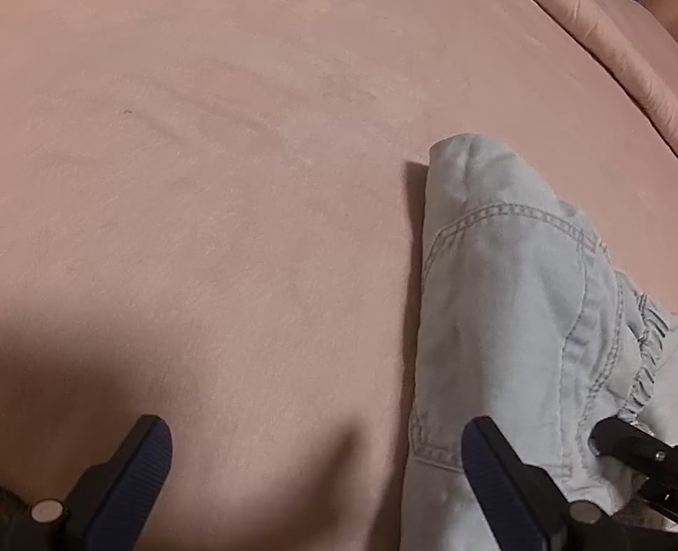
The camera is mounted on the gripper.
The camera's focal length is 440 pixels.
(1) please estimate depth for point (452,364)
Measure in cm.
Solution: 15.9 cm
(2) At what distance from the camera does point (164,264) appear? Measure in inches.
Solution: 5.9 in
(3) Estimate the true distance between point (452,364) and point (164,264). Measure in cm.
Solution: 11.2 cm
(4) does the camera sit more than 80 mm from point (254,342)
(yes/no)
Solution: Yes
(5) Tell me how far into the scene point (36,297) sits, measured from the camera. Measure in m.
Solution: 0.125 m
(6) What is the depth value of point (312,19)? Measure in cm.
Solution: 25.1 cm
